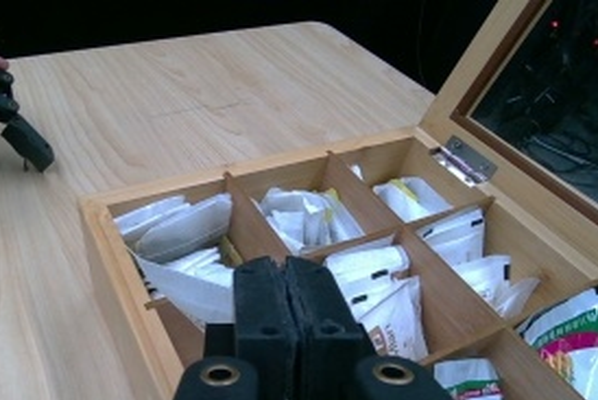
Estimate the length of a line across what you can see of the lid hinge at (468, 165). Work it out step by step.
True size ≈ 3.5 cm
Edge pixels: (444, 147), (488, 180)
Size in pixels = √((488 − 444)² + (180 − 147)²) = 55 px
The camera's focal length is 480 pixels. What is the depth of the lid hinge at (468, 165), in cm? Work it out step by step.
Depth = focal length × true size / size in pixels = 480 × 3.5 / 55 = 30.5 cm
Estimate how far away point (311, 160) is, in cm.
28.3
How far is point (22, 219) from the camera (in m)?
0.328
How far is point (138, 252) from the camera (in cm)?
24.2
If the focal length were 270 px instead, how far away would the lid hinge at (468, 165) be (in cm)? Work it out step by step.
Depth = focal length × true size / size in pixels = 270 × 3.5 / 55 = 17.2 cm
